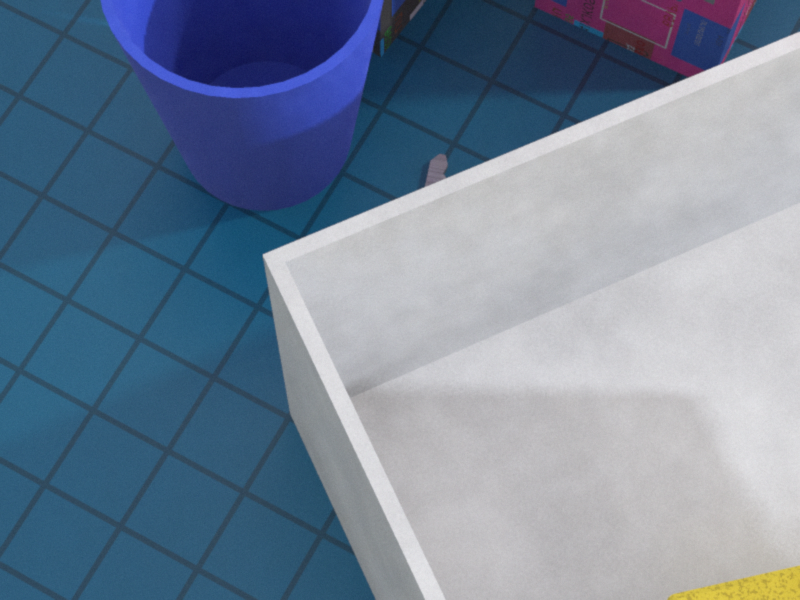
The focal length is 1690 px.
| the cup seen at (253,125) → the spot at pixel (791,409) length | 18.5 centimeters. |
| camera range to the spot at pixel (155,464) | 51.1 centimeters. |
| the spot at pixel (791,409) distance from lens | 51.6 centimeters. |
